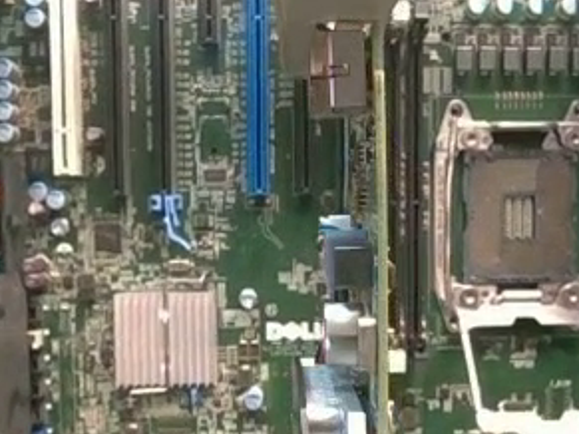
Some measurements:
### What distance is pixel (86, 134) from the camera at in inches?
13.2 in

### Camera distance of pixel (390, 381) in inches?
13.8 in

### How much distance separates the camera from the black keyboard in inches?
black keyboard not found

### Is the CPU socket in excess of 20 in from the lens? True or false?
false

